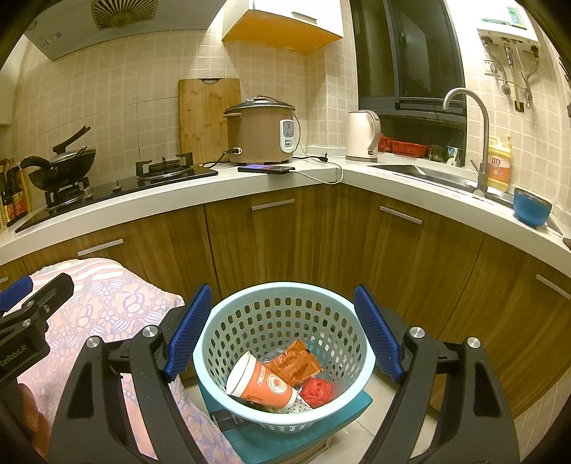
(1) Give me the range from the camera to the spot at pixel <319, 300>. Use cm. No need to be exact. Write numbers in words.
Solution: Thirty-nine centimetres.
(2) Distance of the spot at pixel <409, 263> from the lens, in cm? No need to be exact. Write numbers in words.
Solution: Fifty-five centimetres.
(3) Say the depth of the spot at pixel <122, 228>. Use cm. No need to be exact. Write numbers in words.
Solution: Forty-two centimetres.
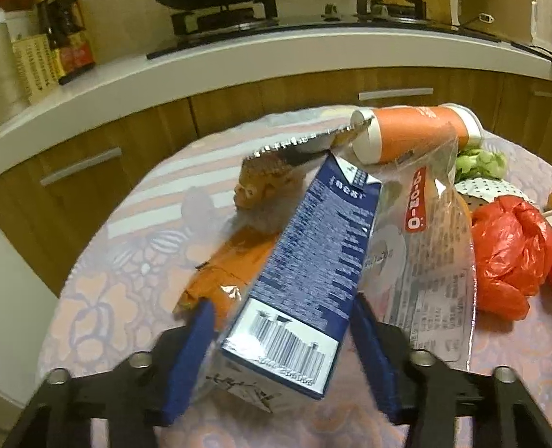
(4) Give me the range from the camera to the spot at pixel <482, 221>. Use cm. No need to be exact. Write numbers in words.
Solution: Sixteen centimetres.
(5) Distance of the spot at pixel <67, 313> from the lens, in cm? No need to be exact. Write numbers in words.
Solution: Eighteen centimetres.
(6) Say the depth of the spot at pixel <426, 361>. Use cm. No need to be exact. Write numbers in words.
Solution: Seven centimetres.
